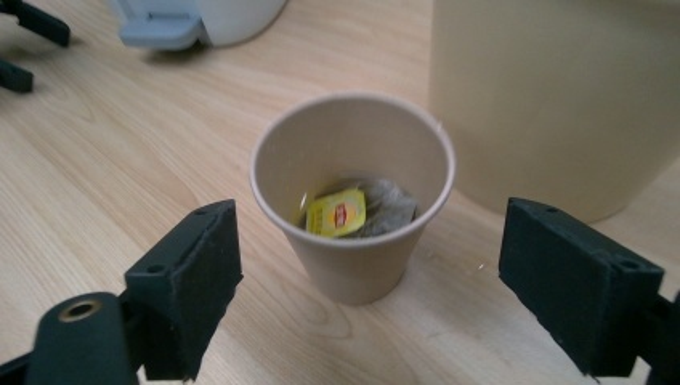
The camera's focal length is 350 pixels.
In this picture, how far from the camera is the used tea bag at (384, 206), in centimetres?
Its depth is about 17.6 centimeters.

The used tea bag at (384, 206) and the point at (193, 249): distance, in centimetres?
It's about 11.6 centimeters.

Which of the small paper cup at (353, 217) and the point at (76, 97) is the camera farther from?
Probably the point at (76, 97).

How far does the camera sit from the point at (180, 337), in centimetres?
It's about 6.6 centimeters away.

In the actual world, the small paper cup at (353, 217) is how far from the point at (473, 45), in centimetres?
That's roughly 9.4 centimeters.

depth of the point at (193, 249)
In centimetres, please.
The depth is 7.3 centimeters.

